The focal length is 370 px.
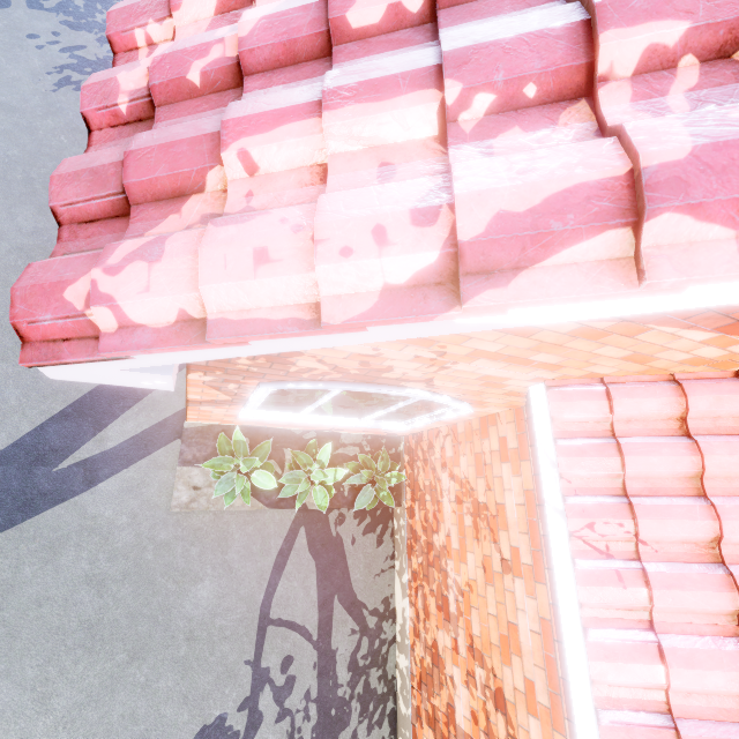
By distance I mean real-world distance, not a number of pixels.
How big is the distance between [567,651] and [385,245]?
2.74 meters

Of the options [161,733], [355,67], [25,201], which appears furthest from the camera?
[25,201]

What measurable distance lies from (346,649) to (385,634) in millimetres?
547

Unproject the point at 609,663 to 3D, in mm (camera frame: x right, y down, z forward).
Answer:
(1339, 1642, 2064)

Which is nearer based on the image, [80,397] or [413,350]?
[413,350]

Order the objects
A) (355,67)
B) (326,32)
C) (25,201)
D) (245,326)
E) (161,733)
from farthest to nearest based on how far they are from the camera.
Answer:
(25,201), (161,733), (326,32), (355,67), (245,326)

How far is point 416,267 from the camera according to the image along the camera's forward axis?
3.38ft

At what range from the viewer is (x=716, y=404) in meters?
2.35

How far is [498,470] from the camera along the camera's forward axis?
3.69m

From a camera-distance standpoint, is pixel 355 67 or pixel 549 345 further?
pixel 549 345

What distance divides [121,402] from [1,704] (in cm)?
284

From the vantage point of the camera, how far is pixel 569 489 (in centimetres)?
244

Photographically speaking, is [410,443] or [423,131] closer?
[423,131]

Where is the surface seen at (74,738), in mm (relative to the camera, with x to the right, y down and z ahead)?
(-2748, 3436, 3441)

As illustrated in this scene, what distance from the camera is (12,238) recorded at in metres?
4.35

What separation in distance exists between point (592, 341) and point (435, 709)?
4404mm

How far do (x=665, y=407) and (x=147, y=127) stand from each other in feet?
11.0

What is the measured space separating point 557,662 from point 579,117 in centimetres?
361

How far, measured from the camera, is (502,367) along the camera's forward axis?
242 centimetres

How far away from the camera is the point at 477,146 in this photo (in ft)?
3.70

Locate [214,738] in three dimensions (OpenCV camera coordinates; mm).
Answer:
(-1622, 3853, 3859)

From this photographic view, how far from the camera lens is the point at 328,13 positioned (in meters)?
1.42

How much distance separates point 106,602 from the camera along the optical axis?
3.80m
